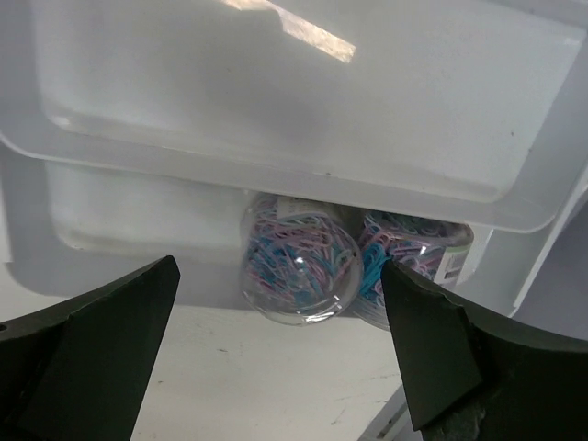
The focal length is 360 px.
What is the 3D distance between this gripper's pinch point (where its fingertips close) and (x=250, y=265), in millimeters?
26

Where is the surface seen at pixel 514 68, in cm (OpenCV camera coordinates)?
(11.4, -8.2, 18.4)

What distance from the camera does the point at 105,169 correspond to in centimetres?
18.7

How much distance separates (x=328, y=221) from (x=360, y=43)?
87mm

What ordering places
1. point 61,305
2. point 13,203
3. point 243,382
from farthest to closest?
1. point 243,382
2. point 13,203
3. point 61,305

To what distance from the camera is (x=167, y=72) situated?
0.168 m

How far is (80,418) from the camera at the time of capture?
84mm

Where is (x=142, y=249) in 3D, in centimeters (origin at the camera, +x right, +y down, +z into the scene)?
(-8.9, 1.4, 21.0)

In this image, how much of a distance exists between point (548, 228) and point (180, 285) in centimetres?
20.3

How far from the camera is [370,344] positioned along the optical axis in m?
0.269

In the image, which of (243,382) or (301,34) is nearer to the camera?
(301,34)

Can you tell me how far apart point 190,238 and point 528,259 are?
0.622ft

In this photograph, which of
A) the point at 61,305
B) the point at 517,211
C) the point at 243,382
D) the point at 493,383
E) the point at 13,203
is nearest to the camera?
the point at 493,383

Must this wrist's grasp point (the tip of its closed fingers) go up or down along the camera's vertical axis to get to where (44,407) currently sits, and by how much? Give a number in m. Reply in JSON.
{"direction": "down", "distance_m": 0.020}

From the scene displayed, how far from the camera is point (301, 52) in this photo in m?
0.170

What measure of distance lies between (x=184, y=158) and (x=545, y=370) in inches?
6.42

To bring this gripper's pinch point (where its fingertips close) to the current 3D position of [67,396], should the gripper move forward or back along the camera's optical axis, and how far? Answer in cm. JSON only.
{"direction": "back", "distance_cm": 7.0}

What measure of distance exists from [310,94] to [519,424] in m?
0.157

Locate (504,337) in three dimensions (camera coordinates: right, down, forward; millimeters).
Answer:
(41, 22, 69)

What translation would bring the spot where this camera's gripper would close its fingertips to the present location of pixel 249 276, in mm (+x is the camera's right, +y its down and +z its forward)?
(-15, 8, 25)

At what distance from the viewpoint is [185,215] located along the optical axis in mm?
203

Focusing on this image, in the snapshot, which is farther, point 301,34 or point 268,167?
point 268,167

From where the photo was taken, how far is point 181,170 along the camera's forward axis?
162 millimetres

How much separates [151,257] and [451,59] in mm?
196

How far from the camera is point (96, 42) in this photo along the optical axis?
15.9 centimetres

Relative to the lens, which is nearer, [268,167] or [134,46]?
[134,46]

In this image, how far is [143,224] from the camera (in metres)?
0.203
